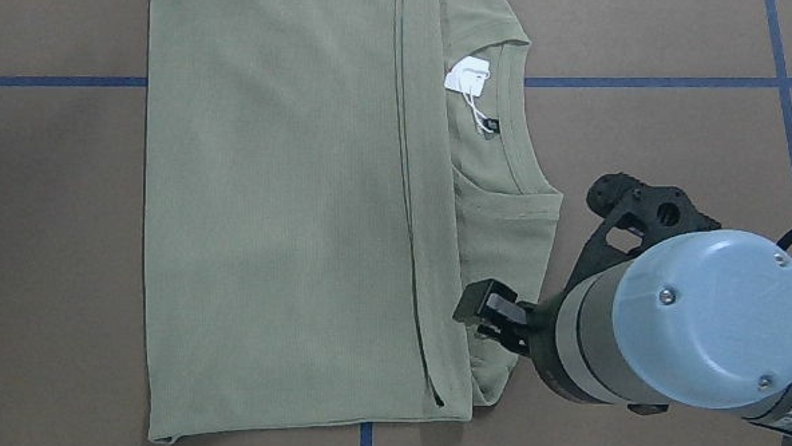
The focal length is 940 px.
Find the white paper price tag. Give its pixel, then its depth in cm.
(468, 77), 89.7 cm
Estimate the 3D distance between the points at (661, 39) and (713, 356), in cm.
59.4
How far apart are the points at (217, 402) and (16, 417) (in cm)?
17.3
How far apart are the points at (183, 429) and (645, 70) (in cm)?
53.7
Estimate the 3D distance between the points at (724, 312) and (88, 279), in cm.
59.5
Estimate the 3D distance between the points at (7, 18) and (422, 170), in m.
0.441
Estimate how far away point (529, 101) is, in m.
0.893
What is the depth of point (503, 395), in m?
0.792
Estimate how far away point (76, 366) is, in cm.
79.8
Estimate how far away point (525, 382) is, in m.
0.797
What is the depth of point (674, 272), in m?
0.399
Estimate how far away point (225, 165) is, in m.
0.857
